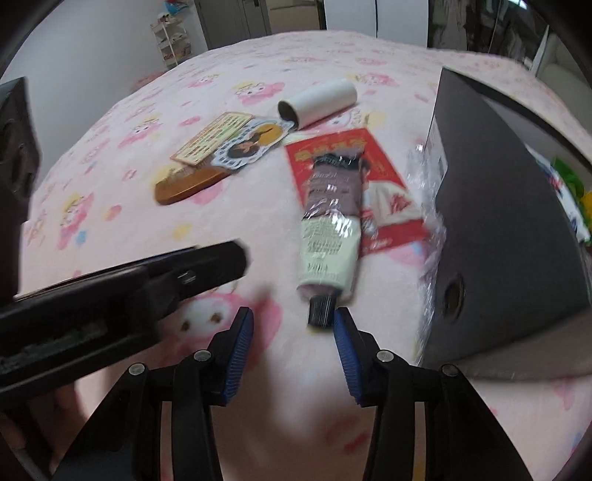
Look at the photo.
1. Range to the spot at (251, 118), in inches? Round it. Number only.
10
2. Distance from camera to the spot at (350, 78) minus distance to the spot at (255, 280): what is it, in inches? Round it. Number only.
6
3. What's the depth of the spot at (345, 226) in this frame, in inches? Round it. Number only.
5
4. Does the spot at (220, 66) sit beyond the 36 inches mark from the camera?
no
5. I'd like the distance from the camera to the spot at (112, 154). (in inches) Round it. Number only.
10
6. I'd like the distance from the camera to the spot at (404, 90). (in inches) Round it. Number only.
11
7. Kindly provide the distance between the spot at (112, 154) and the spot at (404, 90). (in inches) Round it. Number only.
19
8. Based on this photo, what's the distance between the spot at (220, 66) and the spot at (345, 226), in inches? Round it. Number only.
25
